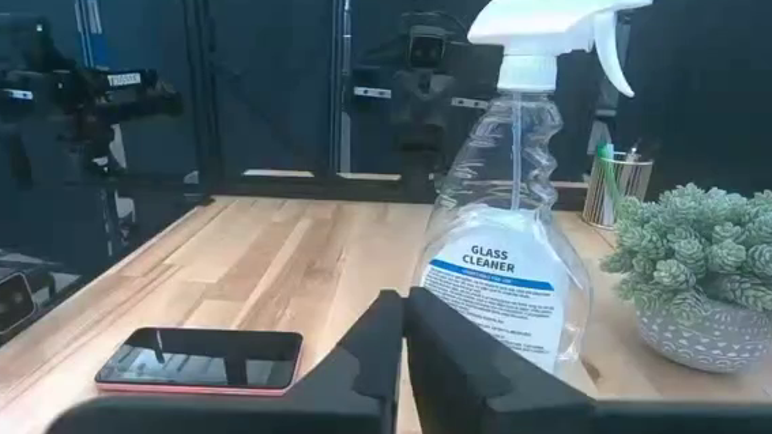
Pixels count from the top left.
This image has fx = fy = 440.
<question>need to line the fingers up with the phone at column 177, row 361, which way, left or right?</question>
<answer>Left</answer>
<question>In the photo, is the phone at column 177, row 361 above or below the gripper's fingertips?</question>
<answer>Below</answer>
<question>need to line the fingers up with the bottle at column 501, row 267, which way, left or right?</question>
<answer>Right</answer>
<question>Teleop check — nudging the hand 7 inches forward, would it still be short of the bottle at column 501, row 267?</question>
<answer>No</answer>
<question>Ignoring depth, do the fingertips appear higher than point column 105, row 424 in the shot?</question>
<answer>Yes</answer>
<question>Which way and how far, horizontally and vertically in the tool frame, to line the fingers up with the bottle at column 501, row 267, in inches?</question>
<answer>Right 2.6 inches; down 1.8 inches</answer>
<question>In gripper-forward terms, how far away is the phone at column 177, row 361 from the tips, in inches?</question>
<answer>7.8 inches</answer>
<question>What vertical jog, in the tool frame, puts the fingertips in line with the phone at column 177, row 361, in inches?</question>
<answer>Down 6.6 inches</answer>
